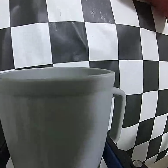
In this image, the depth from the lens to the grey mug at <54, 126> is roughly 64 mm.
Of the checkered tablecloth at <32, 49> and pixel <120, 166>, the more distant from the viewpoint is the checkered tablecloth at <32, 49>.
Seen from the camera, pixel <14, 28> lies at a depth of 129 mm.
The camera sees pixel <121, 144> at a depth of 203 mm.
